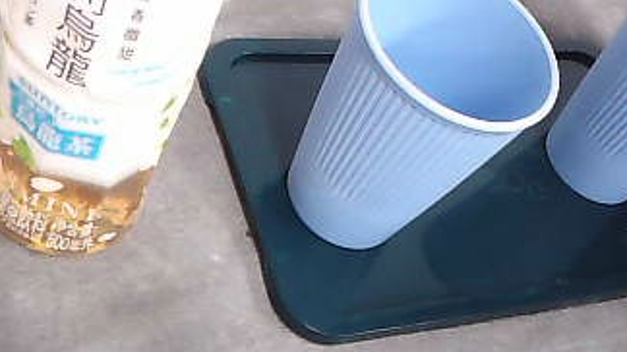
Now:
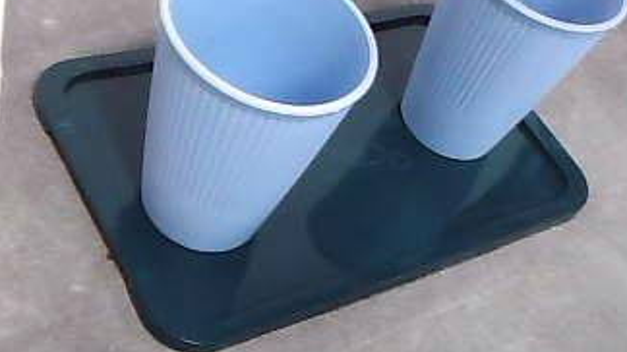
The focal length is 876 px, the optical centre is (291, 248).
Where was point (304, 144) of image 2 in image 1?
[470, 158]
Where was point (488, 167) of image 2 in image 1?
[626, 216]
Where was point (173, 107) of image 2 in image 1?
[349, 99]
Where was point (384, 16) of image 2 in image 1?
hidden
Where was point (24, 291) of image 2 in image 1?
[166, 251]
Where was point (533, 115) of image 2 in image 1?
out of view
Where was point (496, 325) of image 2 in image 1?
out of view
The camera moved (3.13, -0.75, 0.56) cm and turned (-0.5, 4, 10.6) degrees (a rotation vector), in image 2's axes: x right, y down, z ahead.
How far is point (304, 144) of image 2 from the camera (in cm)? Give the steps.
Same point in image 1: (470, 158)
Lens distortion: small
Corrected for the turn = (470, 158) rotated by (0.5, -4, -10.6) degrees = (388, 126)
Disparity in x = 388 - 304 = 84 px
Pixels from centre = 388 - 291 = 97 px
Depth = (focal length * move right - pixels from centre * move ahead) / disparity = (876 * 3.13 - 97 * 0.56) / 84 = (2741.88 - 54.32) / 84 = 2687.56 / 84 = 32.0 cm
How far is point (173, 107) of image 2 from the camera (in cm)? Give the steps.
Same point in image 1: (349, 99)
Lens distortion: small
Corrected for the turn = (349, 99) rotated by (0.5, -4, -10.6) degrees = (259, 89)
Disparity in x = 259 - 173 = 86 px
Pixels from centre = 259 - 291 = -32 px
Depth = (focal length * move right - pixels from centre * move ahead) / disparity = (876 * 3.13 - (-32) * 0.56) / 86 = (2741.88 - (-17.92)) / 86 = 2759.8 / 86 = 32.1 cm
